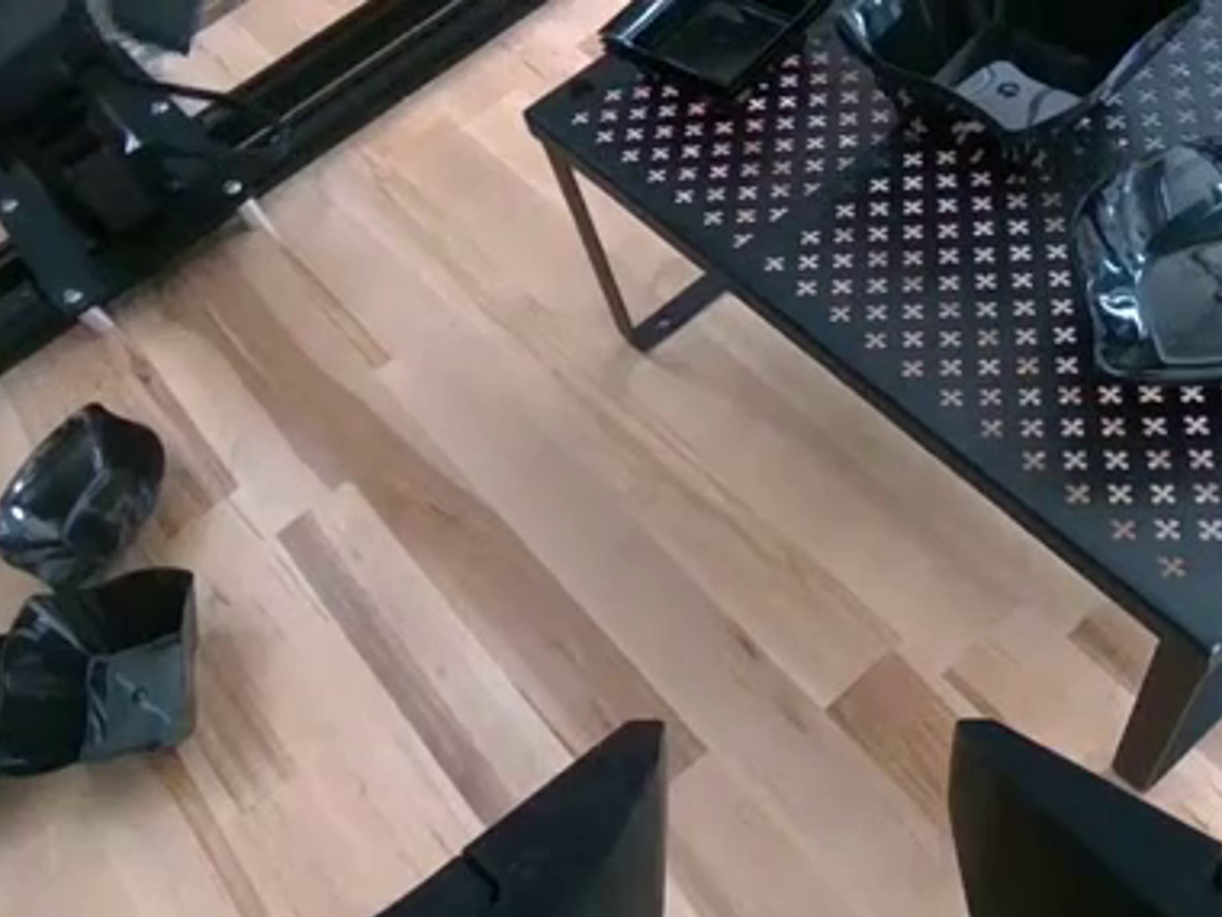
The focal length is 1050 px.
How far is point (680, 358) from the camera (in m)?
0.511
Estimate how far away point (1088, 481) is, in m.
0.291
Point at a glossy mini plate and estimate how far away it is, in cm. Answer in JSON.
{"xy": [1014, 62], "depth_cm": 36.3}
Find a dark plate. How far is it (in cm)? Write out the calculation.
Position in the image: (715, 53)
Opposite edges: (609, 48), (789, 48)
Size in the image = 789 − 609 = 180 px
Real size ≈ 6.7 cm
Depth = focal length × real size ÷ size in the image = 1050 × 6.7 ÷ 180 = 39.1 cm
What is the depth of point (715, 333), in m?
0.514
